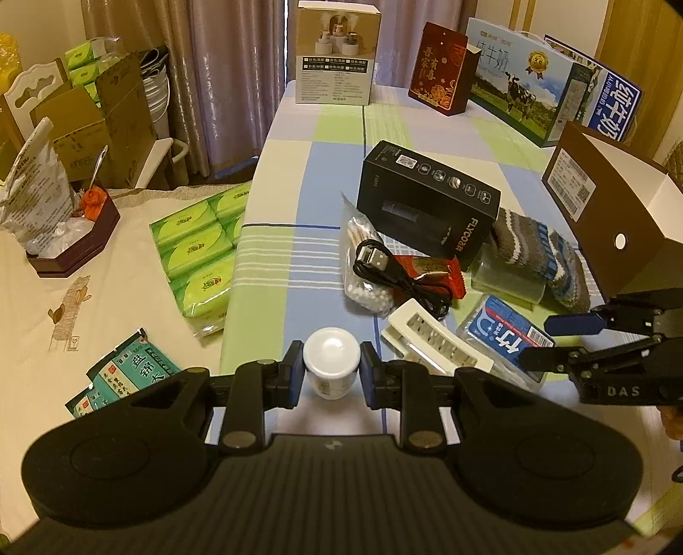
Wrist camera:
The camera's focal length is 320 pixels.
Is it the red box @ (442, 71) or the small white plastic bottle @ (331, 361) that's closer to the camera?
small white plastic bottle
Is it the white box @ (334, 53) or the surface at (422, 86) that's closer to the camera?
white box @ (334, 53)
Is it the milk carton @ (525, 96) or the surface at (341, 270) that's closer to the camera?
surface at (341, 270)
